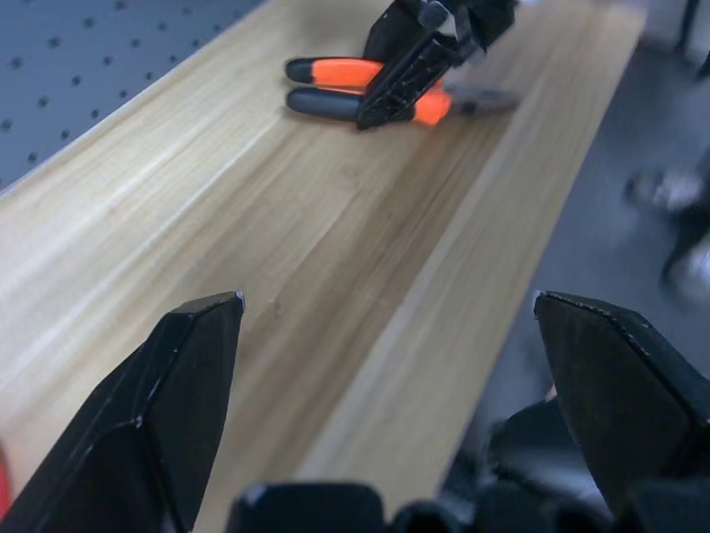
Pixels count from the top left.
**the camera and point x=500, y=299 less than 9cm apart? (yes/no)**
no

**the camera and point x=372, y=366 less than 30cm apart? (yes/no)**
yes

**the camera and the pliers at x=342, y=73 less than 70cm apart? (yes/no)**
yes

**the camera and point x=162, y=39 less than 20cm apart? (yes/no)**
no

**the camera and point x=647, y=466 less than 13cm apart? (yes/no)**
yes

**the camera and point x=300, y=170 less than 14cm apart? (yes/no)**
no

